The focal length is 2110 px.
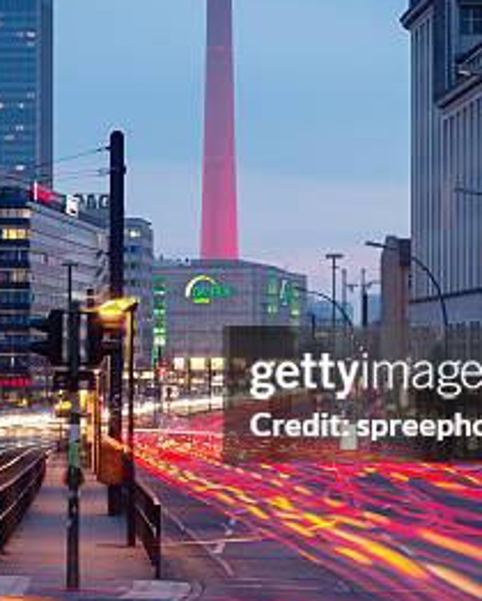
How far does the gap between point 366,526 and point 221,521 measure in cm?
419

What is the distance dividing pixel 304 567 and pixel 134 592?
7.10 m

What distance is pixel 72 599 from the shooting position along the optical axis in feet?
99.1

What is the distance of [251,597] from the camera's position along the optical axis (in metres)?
32.1

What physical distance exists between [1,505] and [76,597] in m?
15.5

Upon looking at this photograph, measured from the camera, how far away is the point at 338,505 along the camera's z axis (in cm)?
6024

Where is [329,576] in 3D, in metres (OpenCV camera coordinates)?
(1.49, 4.65, 35.95)

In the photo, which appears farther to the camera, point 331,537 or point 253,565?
point 331,537

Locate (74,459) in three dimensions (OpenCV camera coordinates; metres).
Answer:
(-2.55, 2.44, 32.57)

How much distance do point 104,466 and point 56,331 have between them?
38337 millimetres

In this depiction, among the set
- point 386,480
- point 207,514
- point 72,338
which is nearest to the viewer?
point 72,338

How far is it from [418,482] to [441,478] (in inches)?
170

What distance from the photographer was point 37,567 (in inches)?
1448

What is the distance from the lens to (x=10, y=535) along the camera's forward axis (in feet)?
149

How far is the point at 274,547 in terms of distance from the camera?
4346 cm

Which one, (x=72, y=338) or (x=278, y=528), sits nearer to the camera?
(x=72, y=338)

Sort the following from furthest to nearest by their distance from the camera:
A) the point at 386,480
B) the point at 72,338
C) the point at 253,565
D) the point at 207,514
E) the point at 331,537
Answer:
1. the point at 386,480
2. the point at 207,514
3. the point at 331,537
4. the point at 253,565
5. the point at 72,338

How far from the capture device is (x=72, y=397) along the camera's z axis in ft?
105

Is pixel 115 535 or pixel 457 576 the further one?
pixel 115 535

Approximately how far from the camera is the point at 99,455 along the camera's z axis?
77.7 metres

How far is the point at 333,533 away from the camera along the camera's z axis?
47672 mm

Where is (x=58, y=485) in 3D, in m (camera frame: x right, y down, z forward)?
(-6.69, 6.76, 78.04)

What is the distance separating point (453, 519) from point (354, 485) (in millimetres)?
21519
